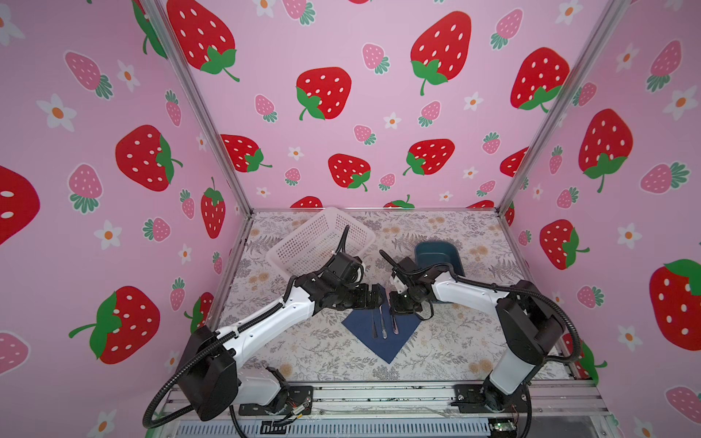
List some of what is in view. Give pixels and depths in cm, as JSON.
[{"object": "aluminium base rail", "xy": [404, 411], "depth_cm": 74.2}]
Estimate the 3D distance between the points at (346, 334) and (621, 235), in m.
0.815
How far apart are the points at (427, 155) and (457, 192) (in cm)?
25.8
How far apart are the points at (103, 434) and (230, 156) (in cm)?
89.4
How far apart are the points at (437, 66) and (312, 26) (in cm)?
38.7
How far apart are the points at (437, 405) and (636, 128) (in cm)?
89.7
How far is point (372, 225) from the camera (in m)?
1.189
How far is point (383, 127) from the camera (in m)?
0.983
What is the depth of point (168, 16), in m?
0.723
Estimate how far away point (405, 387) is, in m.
0.784
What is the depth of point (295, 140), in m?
1.016
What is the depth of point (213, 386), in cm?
40.2
